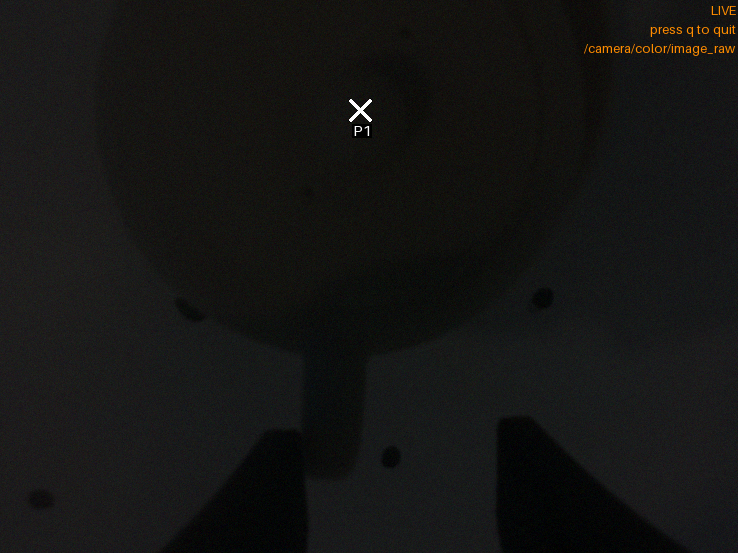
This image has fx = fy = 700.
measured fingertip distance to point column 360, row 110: 8.0 centimetres
